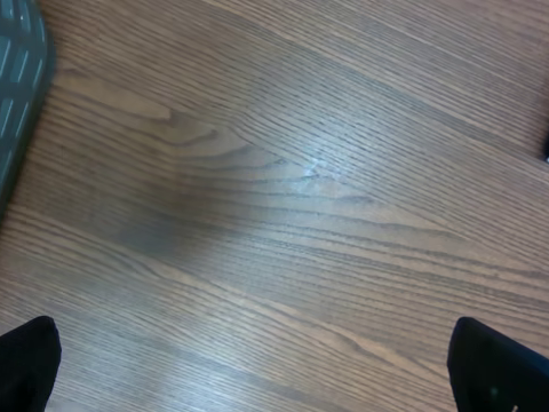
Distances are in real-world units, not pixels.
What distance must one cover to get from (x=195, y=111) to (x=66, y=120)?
0.104m

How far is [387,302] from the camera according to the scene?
0.348m

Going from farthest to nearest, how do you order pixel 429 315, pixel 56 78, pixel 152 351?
pixel 429 315 → pixel 152 351 → pixel 56 78

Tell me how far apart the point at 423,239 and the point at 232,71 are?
222 mm

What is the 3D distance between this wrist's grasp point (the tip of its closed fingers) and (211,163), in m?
0.231

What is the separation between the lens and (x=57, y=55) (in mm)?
282

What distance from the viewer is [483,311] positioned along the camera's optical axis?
36.2 cm

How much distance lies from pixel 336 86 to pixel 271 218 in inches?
4.84

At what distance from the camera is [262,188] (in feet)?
1.044

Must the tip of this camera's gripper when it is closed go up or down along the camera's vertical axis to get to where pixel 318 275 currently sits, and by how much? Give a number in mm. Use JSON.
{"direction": "down", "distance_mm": 28}

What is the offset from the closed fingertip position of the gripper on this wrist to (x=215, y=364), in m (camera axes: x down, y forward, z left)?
(0.111, 0.242, 0.047)

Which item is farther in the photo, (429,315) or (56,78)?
(429,315)

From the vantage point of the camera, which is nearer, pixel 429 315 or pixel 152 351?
pixel 152 351

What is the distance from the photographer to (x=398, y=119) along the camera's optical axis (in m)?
0.324

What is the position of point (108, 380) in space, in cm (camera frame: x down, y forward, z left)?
(16.0, 32.7, 15.2)

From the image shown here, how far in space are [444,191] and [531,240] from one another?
3.88 inches

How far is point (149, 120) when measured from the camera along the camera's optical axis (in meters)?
0.298

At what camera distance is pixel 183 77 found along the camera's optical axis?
0.297 m

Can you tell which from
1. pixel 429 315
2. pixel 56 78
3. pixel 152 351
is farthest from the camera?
pixel 429 315

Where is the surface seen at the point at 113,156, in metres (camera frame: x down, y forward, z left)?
(-0.041, 0.299, 0.133)

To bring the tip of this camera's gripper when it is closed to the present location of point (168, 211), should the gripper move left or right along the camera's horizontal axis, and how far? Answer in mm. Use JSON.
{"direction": "left", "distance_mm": 82}

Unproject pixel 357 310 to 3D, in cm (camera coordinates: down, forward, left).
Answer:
(9.6, 34.6, -7.5)

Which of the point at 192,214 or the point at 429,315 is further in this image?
the point at 429,315

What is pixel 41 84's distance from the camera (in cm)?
26.2

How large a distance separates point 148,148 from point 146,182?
0.094 ft

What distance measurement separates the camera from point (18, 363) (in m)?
0.077

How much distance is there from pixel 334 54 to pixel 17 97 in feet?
0.775
